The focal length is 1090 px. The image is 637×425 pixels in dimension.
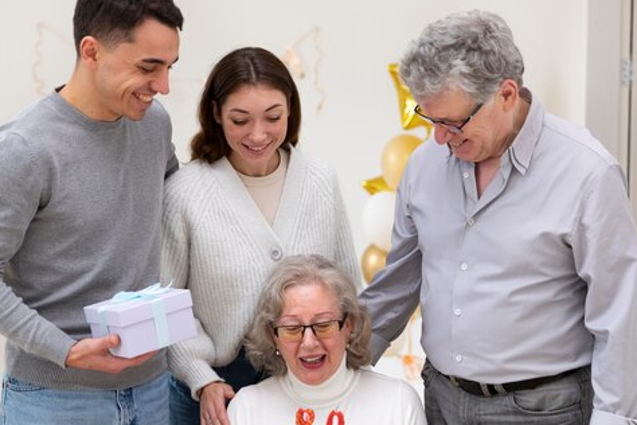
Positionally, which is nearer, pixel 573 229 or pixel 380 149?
pixel 573 229

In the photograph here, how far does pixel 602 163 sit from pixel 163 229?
3.10ft

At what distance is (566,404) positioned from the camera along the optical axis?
2.10 m

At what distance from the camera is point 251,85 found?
2.31 metres

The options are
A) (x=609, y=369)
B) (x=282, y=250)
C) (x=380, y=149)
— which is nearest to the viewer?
(x=609, y=369)

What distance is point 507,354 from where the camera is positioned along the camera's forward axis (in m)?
2.10

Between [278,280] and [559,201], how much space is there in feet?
2.00

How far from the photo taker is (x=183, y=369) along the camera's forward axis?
2.35 m

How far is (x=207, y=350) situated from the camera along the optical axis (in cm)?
239

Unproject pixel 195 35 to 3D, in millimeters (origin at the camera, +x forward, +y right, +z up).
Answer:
(5727, -644, 926)

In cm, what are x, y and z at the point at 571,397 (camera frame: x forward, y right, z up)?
(210, 49, -36)

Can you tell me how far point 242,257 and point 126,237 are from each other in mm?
279

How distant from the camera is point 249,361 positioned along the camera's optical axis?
2.43 meters

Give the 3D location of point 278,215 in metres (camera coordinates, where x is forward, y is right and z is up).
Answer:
(2.42, -0.09, -0.01)

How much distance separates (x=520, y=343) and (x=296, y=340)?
46 centimetres

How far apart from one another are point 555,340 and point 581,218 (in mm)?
248

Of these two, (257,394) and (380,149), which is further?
(380,149)

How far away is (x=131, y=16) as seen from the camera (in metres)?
2.09

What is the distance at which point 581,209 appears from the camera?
2024mm

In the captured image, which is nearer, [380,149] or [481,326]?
[481,326]

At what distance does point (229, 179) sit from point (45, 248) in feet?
1.49

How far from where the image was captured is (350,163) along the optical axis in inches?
231

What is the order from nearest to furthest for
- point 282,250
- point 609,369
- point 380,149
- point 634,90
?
point 609,369, point 282,250, point 634,90, point 380,149
